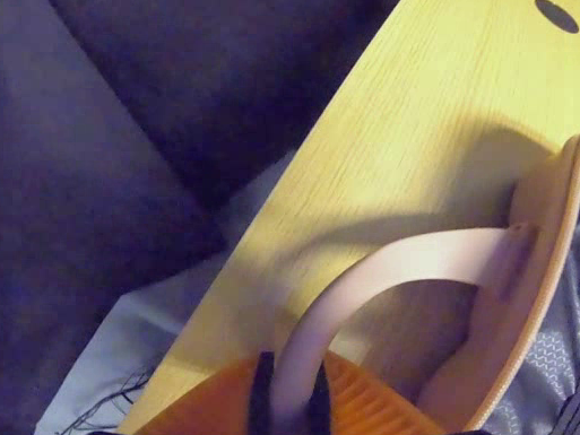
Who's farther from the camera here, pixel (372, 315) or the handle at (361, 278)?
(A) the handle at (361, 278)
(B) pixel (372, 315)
B
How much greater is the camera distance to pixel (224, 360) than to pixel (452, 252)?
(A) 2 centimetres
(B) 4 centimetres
B
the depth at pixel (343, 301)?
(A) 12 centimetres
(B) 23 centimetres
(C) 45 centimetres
A
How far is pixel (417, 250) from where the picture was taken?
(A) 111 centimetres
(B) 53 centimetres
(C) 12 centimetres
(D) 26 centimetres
C
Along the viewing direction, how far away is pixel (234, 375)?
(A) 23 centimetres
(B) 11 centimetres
B
